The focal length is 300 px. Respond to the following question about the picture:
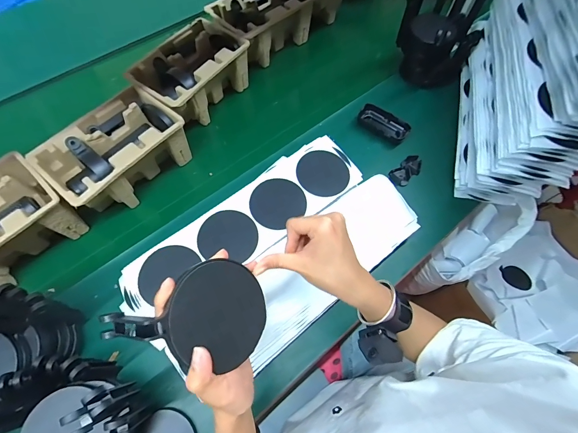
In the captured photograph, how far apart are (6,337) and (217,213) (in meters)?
0.298

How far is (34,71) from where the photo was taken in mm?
780

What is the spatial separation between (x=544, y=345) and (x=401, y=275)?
0.864 metres

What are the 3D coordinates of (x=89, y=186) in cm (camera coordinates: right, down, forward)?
(-31.2, -4.7, 46.9)

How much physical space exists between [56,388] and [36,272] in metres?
0.242

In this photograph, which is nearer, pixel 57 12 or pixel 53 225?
pixel 53 225

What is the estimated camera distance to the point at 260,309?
0.297 metres

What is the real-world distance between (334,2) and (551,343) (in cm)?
126.6

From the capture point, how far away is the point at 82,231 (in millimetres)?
535

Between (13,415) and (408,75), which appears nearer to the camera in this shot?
(13,415)

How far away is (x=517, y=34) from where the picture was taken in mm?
500

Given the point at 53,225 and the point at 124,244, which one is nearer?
the point at 53,225

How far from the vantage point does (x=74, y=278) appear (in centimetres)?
55.6

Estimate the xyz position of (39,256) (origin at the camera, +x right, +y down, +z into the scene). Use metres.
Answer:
(-0.444, 0.072, 0.532)

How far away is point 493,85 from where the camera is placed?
0.544m

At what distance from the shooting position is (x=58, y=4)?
90.5cm

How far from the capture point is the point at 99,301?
492mm

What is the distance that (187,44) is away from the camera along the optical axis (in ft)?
2.102

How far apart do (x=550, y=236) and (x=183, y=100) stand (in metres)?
1.313

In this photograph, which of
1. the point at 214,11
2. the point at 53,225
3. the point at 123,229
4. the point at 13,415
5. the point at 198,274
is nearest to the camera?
the point at 198,274

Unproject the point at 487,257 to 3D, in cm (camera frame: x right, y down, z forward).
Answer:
(52.9, 11.0, 78.1)

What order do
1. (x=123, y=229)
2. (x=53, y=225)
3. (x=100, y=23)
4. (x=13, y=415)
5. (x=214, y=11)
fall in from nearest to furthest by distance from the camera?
(x=13, y=415) → (x=53, y=225) → (x=123, y=229) → (x=214, y=11) → (x=100, y=23)

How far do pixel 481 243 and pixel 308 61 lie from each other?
2.388ft
